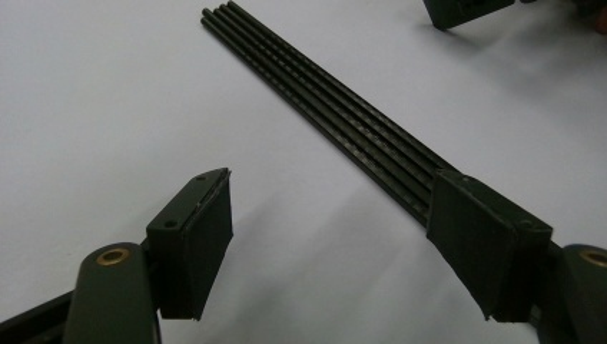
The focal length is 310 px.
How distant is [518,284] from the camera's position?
2.60 inches

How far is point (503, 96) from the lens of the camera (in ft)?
0.509

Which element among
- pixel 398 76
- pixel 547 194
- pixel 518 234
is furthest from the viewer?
pixel 398 76

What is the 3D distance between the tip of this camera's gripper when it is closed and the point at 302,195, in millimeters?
14

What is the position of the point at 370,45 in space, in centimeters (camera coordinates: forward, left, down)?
(16.7, -3.6, -6.8)

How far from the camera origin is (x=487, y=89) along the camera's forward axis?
157 mm

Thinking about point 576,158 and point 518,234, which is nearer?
point 518,234

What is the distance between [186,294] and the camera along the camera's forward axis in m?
0.068

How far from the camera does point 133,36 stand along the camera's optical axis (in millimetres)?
160

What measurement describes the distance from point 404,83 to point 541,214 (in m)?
0.083

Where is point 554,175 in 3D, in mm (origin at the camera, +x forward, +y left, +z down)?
(135, -110, 1)

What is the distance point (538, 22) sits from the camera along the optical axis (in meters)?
0.185

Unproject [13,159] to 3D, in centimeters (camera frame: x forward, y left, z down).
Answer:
(12.4, 11.7, -0.5)

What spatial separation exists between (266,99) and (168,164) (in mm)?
52

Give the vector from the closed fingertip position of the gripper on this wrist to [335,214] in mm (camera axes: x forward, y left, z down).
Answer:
(7, -3, 9)

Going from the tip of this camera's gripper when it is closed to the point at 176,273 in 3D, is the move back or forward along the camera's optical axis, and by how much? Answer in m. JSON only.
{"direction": "back", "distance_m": 0.046}

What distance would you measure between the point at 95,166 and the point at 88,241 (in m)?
0.031

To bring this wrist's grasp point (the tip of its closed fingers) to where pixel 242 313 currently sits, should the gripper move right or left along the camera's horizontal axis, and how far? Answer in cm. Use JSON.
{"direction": "left", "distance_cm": 3.0}

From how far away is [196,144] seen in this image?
0.132m

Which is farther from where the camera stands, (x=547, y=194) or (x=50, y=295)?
(x=547, y=194)

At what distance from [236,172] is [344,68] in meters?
0.078

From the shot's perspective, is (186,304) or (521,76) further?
(521,76)

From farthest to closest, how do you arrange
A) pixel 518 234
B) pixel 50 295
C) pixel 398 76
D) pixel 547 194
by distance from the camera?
1. pixel 398 76
2. pixel 547 194
3. pixel 50 295
4. pixel 518 234

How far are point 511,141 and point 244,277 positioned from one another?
0.132 m

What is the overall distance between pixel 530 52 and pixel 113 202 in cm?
22.1

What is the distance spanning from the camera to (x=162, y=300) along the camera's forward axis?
0.068 meters

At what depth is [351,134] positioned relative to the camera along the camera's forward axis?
0.135 meters
